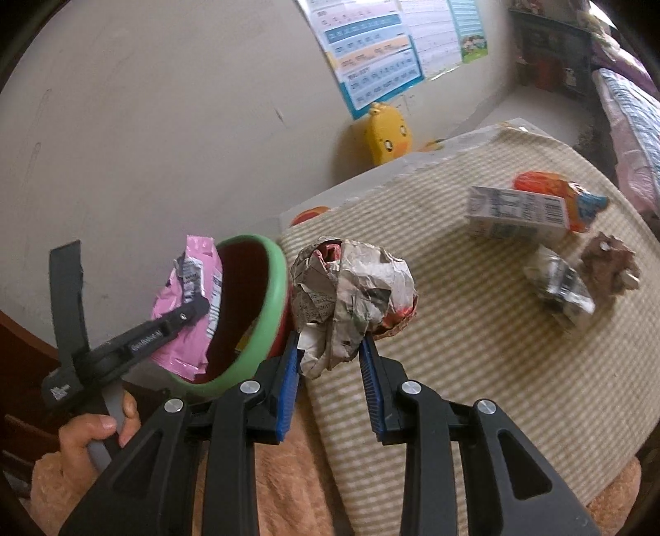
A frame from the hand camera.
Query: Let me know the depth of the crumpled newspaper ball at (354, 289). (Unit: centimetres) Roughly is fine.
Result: ~11 centimeters
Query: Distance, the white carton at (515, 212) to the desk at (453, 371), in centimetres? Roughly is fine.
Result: ~16 centimeters
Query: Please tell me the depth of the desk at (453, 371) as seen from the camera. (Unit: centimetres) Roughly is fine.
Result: ~20 centimeters
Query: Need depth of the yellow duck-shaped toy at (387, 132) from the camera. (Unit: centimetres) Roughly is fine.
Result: ~62 centimeters
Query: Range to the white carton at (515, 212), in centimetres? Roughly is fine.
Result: ~19 centimeters
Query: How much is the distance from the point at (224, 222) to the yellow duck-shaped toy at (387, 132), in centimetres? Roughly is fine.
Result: ~50 centimeters
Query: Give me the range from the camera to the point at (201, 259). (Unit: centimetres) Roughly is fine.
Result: ~25 centimeters
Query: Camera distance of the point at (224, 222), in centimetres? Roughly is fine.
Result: ~57 centimeters
